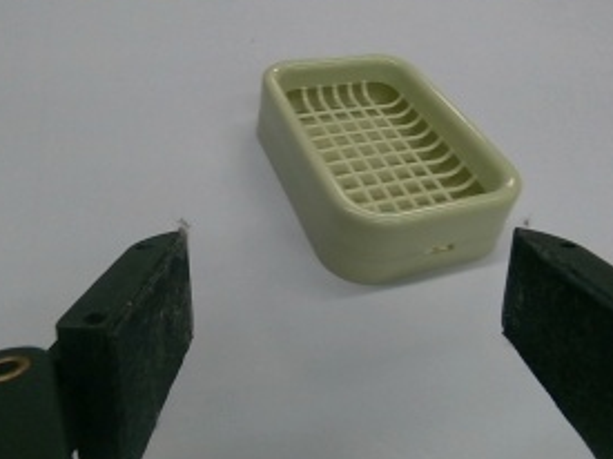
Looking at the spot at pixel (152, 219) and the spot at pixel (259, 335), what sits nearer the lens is the spot at pixel (259, 335).
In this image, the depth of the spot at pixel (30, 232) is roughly 19.3 cm.
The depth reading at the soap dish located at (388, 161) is 22.9 cm.
